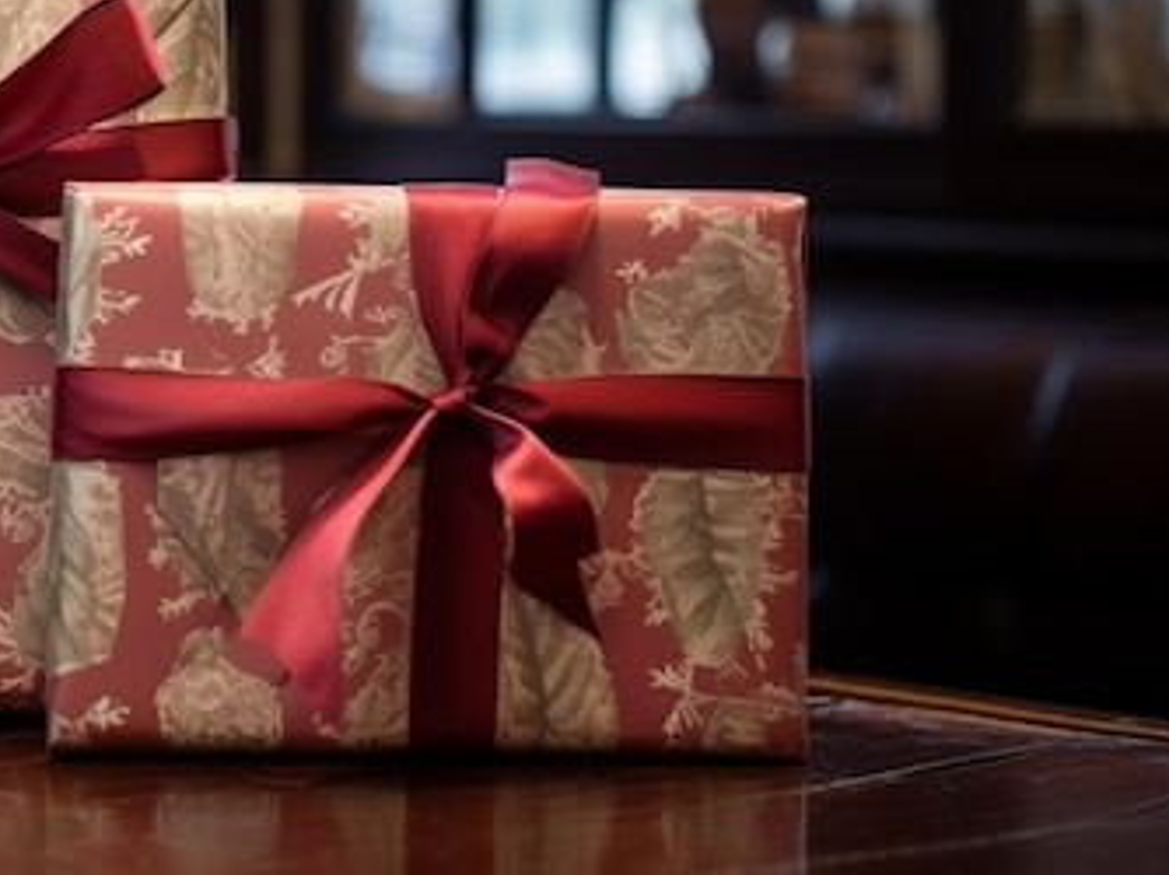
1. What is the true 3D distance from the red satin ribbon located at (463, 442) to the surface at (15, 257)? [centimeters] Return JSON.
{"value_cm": 17.6}
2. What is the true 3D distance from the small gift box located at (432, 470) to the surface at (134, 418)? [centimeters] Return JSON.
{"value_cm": 10.3}
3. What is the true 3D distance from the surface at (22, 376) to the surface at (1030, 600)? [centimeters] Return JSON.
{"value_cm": 110.8}
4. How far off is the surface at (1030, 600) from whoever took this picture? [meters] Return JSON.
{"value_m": 2.741}
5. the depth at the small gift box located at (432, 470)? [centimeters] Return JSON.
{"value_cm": 171.2}
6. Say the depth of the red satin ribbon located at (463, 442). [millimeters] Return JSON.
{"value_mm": 1713}
